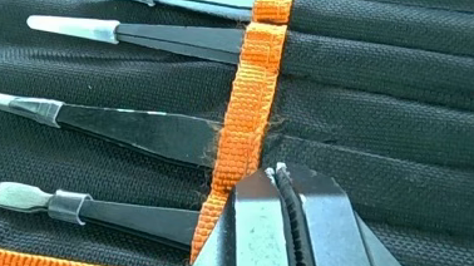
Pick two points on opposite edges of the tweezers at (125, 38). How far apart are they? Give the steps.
Physical size ~ 5.1 cm
Endpoints: (62, 34), (240, 46)
Size in the image = sqrt((240 - 62)**2 + (46 - 34)**2) = 178 px
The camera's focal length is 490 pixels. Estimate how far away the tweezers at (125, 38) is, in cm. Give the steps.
Depth = focal length * physical size / size in the image = 490 * 5.1 / 178 = 14.0 cm
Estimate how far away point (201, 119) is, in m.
0.12
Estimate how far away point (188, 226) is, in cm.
10.3
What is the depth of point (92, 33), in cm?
13.4
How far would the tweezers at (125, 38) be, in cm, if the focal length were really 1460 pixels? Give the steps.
Depth = focal length * physical size / size in the image = 1460 * 5.1 / 178 = 41.8 cm
